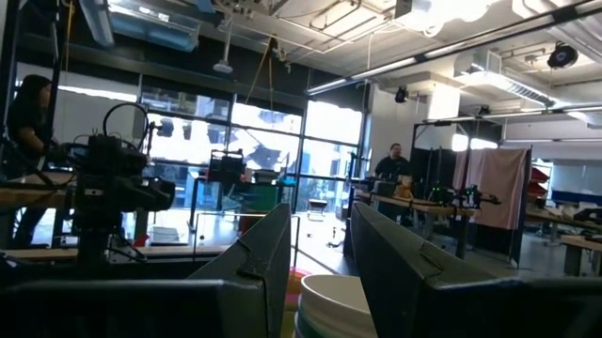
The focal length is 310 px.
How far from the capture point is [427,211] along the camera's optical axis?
2925 millimetres

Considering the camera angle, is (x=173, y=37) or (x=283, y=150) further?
(x=283, y=150)

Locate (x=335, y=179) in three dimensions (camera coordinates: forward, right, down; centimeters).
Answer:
(530.3, 61.3, 17.2)

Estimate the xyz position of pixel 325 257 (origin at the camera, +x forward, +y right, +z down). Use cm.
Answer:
(331.7, 28.3, 95.4)

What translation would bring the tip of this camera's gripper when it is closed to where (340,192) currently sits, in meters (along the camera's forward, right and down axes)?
(5.193, 0.684, 0.365)

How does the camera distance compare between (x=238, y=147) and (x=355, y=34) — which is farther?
(x=238, y=147)

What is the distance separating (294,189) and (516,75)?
143.21 inches

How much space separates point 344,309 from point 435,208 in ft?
9.891

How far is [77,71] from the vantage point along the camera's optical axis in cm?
409.2

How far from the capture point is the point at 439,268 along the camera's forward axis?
0.209ft

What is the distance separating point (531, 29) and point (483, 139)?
267.3cm

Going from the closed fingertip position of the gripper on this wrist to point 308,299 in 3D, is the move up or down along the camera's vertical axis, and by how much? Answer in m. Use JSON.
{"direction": "down", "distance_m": 0.086}

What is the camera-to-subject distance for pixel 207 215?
3927mm

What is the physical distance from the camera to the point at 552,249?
4244 millimetres

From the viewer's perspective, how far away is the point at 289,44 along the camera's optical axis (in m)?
4.609

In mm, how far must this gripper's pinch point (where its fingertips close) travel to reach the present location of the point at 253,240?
41

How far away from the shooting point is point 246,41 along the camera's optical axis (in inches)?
184.39

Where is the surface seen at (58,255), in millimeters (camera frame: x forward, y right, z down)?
(640, -510, 182)

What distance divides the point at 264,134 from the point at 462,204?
3073mm

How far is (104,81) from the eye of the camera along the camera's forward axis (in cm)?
421.9

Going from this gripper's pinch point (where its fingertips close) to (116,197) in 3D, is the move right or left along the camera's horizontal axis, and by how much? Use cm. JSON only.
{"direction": "left", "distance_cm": 33.5}

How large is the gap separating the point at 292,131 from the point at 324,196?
1228mm

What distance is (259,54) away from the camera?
496.2 centimetres

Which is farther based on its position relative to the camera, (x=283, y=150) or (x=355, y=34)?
(x=283, y=150)

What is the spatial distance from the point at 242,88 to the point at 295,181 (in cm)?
174.7
